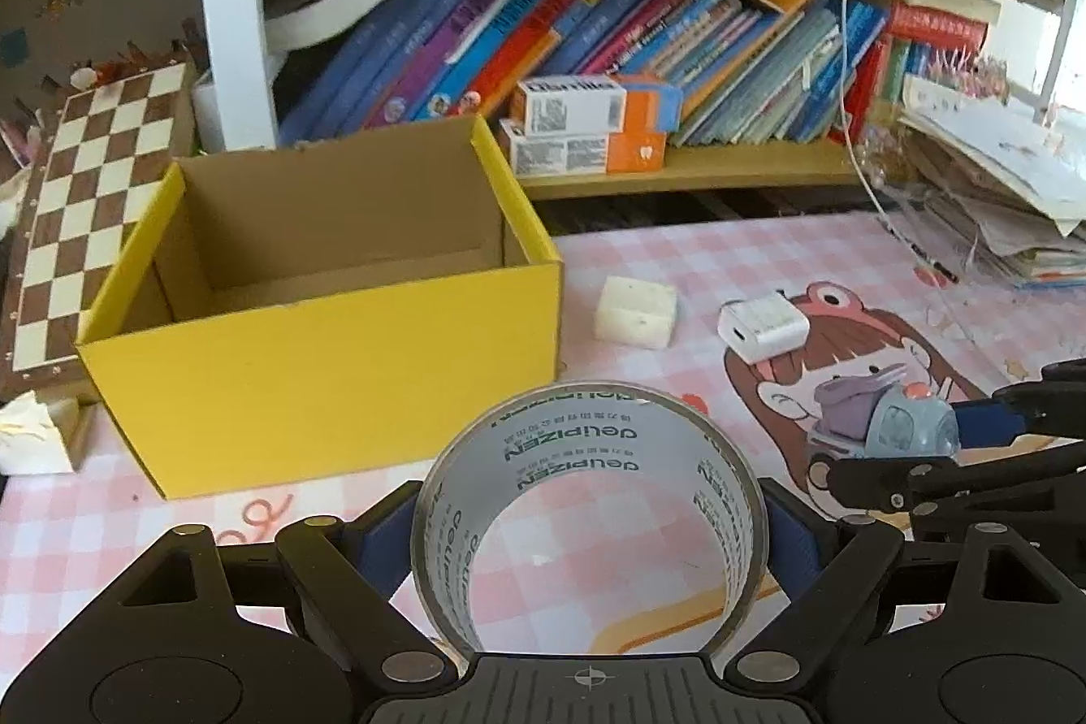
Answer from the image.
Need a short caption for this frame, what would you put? Gripper at work on a cluttered desk
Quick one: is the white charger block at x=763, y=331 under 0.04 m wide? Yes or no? no
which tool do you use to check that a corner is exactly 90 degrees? a try square
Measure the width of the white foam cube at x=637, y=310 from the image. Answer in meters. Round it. 0.05
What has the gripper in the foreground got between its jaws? a roll of tape
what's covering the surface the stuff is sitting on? pink and white checked cover with cartoon print
